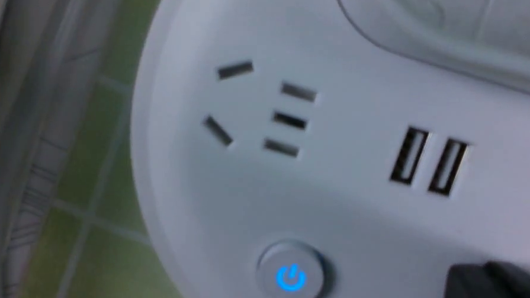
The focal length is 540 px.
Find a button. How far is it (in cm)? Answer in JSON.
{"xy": [290, 265], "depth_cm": 11.7}
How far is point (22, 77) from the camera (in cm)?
13.9
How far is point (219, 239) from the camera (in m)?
0.119
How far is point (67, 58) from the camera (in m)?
0.140
